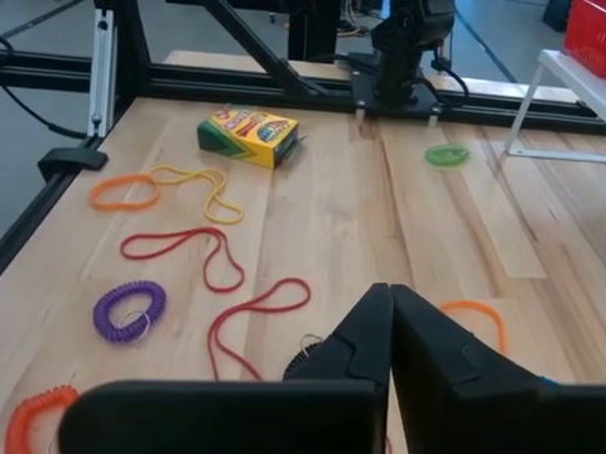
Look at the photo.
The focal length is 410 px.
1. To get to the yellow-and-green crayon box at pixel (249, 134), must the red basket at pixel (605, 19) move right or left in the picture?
left
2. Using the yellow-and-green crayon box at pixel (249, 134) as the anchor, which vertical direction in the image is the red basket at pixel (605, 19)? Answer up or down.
up
